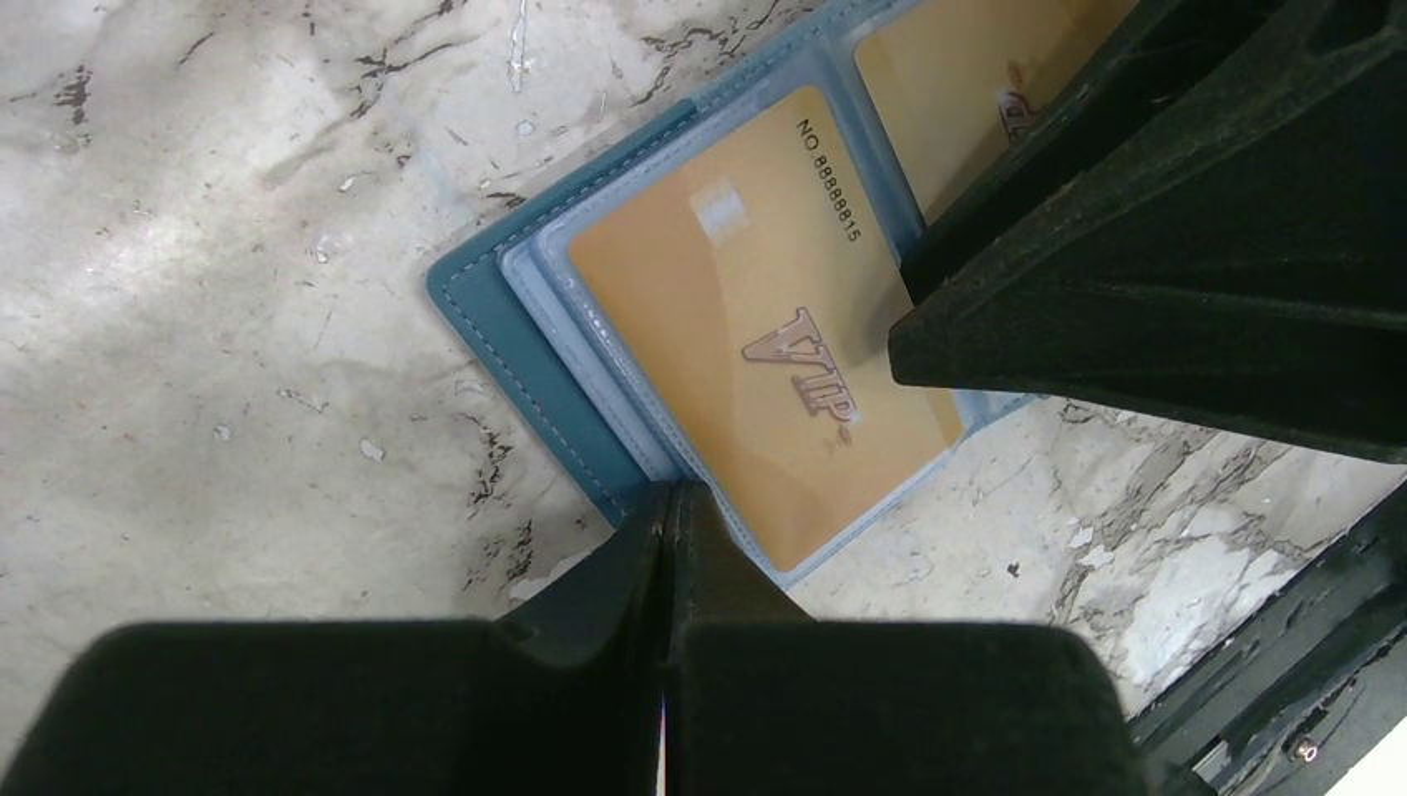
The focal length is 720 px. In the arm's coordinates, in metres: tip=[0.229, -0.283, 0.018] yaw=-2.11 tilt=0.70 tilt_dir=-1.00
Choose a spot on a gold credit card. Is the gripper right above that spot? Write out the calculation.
Gold credit card: pixel (740, 272)
Spot straight below the gripper: (664, 485)
Gap right in the image ≈ 0.011 m
Gap up in the image ≈ 0.046 m
Image right, in the arm's axes = (cos(yaw), sin(yaw)) = (cos(-2.11), sin(-2.11)) = (-0.513, -0.858)
Image up, in the arm's axes = (-sin(yaw), cos(yaw)) = (0.858, -0.513)
Move = gap right · image right + gap up · image up = 0.011 · (-0.513, -0.858) + 0.046 · (0.858, -0.513) = (0.034, -0.033) m
Goal = tip + move = (0.229, -0.283) + (0.034, -0.033) = (0.263, -0.316) m
Length of the move = √(0.034² + (-0.033)²) = 0.047 m
Lined up (within 0.02 m)? 0.047 ≥ 0.02, so no
